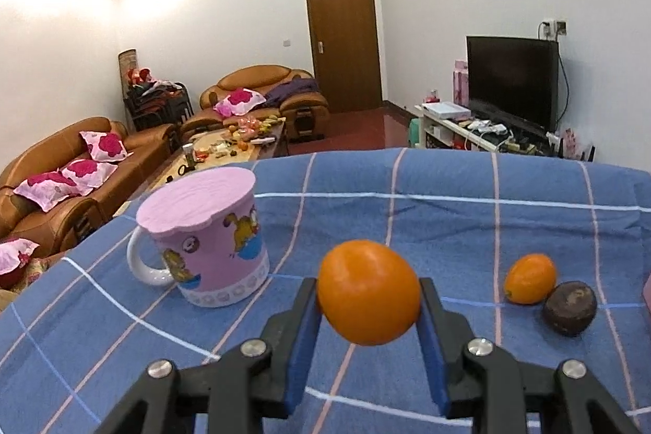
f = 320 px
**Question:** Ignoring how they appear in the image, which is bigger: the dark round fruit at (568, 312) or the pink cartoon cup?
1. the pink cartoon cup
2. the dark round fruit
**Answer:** 1. the pink cartoon cup

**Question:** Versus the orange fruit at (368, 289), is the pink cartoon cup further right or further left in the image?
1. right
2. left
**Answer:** 2. left

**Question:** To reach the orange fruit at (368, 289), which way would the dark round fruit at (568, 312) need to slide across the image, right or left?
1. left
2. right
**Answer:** 1. left

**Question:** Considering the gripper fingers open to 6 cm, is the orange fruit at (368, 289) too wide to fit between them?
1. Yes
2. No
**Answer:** 2. No

